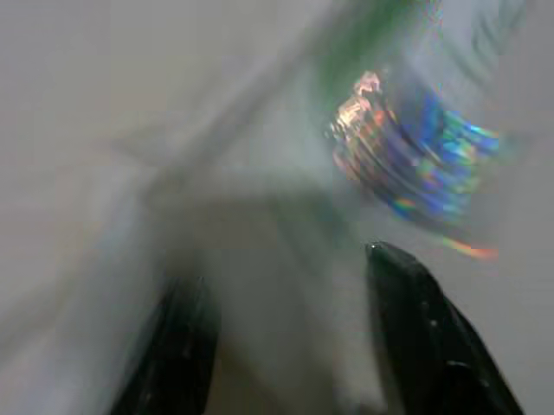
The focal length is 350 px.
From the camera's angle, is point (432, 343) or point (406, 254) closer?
point (432, 343)

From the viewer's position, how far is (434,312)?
2.87 inches

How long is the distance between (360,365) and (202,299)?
0.156 ft

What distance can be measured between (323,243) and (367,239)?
0.01m

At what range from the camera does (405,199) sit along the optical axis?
0.393ft

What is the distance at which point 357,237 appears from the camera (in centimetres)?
11.2

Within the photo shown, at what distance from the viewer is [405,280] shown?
81 mm

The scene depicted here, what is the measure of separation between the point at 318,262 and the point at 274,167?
0.03 metres

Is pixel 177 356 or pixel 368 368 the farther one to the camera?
pixel 368 368

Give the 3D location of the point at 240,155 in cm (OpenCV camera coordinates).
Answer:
(-1.2, -1.6, 10.8)

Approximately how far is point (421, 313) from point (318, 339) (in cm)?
3.6

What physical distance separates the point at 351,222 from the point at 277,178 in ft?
0.09

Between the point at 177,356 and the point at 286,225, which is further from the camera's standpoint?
the point at 286,225

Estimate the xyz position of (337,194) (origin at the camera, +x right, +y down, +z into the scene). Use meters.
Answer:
(0.019, -0.004, 0.116)

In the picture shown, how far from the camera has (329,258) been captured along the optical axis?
0.352 ft

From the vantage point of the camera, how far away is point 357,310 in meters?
0.10

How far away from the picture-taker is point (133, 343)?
7.8 centimetres

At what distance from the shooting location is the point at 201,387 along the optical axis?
7.7 cm

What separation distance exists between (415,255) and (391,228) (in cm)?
1.2

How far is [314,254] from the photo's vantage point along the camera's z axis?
10.7cm

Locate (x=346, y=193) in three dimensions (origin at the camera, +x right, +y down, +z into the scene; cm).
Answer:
(2.2, -0.4, 11.6)
